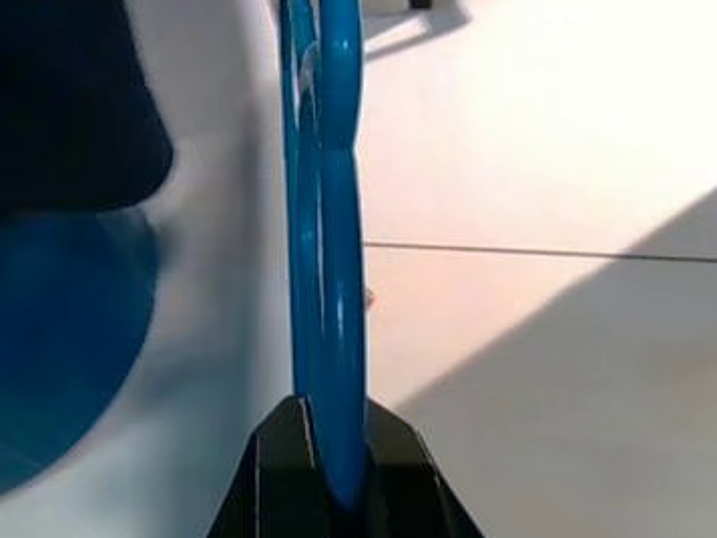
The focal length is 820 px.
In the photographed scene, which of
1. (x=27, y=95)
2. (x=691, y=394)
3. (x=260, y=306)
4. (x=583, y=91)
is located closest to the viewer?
(x=27, y=95)

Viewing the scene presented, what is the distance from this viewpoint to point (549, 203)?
3.015 feet

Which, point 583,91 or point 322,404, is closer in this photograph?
point 322,404

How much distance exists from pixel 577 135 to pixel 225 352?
0.655 metres

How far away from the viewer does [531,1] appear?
42.48 inches

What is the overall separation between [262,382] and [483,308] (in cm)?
50.9

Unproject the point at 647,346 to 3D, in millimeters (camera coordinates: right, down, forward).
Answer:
(273, 75, 825)

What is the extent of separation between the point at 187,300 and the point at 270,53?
141mm

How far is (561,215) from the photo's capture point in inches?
35.79

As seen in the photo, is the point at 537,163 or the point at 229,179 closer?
the point at 229,179

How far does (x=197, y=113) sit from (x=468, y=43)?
672 millimetres

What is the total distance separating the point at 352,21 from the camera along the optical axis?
0.278ft

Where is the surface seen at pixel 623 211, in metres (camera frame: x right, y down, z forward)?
(0.271, -0.059, 0.898)

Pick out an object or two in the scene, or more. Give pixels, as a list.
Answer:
- hanger (328, 209)

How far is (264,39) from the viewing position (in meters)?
0.447

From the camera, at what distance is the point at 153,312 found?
442 millimetres

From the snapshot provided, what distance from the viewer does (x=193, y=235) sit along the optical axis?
0.449 metres

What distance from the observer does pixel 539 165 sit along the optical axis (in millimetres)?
947
